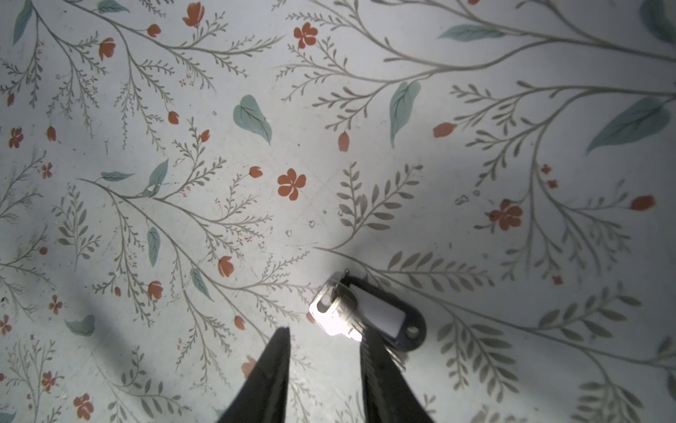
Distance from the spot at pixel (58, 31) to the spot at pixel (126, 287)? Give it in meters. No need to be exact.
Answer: 0.19 m.
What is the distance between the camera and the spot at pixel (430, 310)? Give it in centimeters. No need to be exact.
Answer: 12 cm.
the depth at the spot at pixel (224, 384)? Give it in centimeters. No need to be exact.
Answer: 14 cm.
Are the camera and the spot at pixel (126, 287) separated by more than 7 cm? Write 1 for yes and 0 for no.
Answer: 1
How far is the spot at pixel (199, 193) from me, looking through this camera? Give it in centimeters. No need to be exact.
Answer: 15 cm.
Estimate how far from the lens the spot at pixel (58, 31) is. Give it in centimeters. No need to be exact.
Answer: 18 cm.
